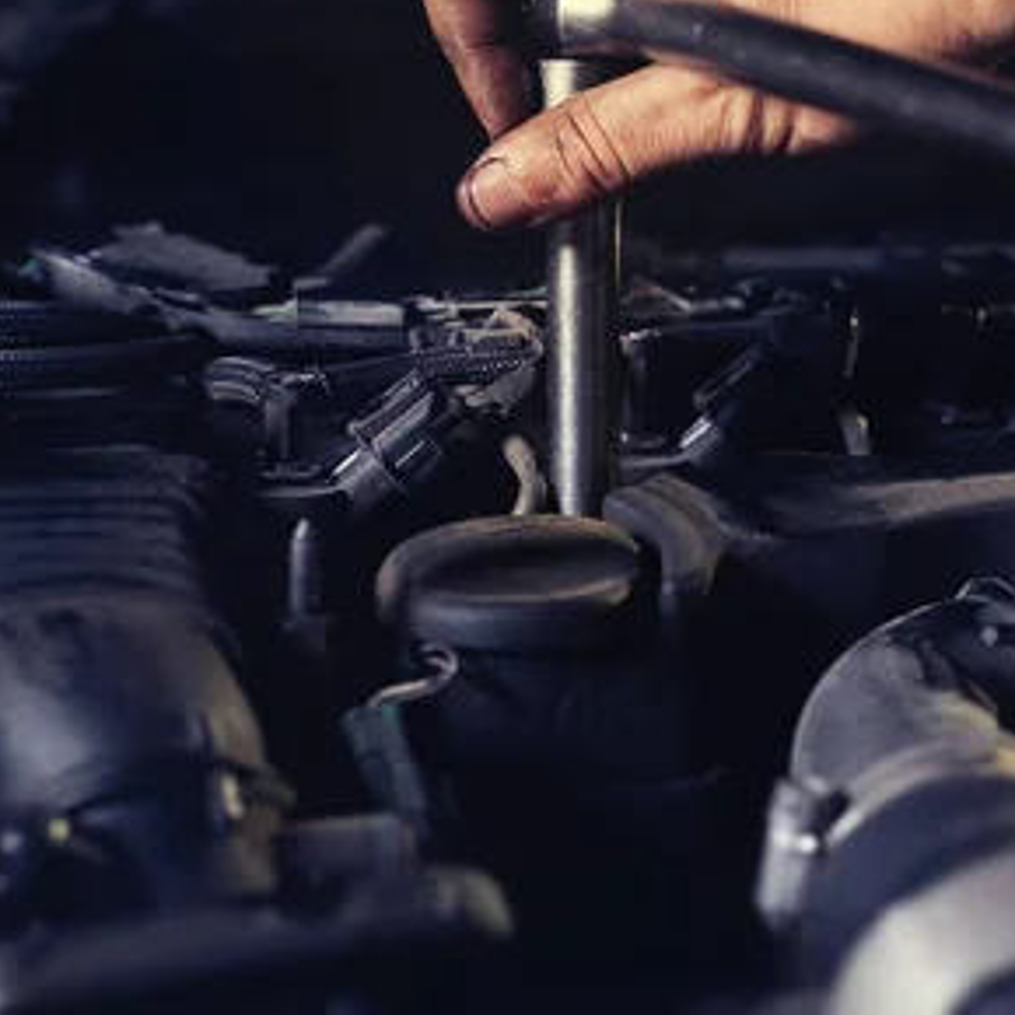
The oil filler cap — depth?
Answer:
29.3 inches
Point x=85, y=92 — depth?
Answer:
41.6 inches
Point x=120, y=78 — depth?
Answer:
41.6 inches
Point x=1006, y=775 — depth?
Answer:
26.8 inches
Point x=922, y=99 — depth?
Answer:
28.5 inches
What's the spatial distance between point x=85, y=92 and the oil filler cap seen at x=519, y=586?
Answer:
14.6 inches
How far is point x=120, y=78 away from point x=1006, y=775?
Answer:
18.6 inches
